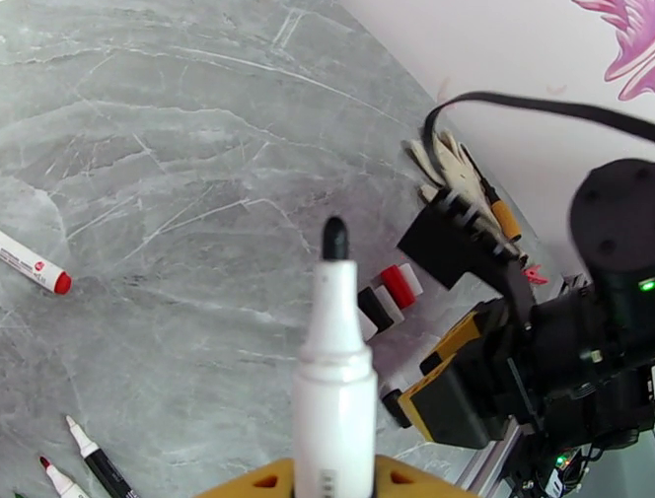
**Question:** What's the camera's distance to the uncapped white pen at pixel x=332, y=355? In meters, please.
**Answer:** I'd estimate 0.064m.

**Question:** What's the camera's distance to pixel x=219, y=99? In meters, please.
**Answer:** I'd estimate 0.378m.

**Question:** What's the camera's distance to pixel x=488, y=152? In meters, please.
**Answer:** I'd estimate 0.625m.

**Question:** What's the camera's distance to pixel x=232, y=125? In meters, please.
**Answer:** I'd estimate 0.370m.

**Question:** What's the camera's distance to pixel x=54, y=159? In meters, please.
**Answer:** I'd estimate 0.267m.

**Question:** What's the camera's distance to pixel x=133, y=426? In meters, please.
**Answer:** I'd estimate 0.219m.

